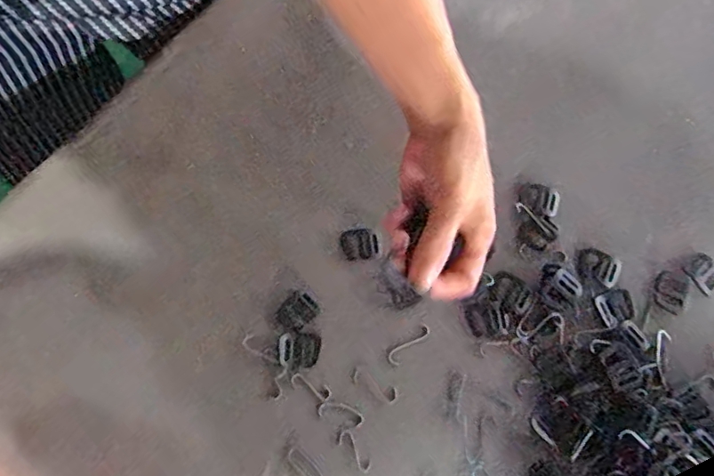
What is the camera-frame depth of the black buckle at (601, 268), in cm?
43.2
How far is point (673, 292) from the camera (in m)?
0.43
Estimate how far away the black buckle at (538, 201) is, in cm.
44.7
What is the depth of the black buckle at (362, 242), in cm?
43.4
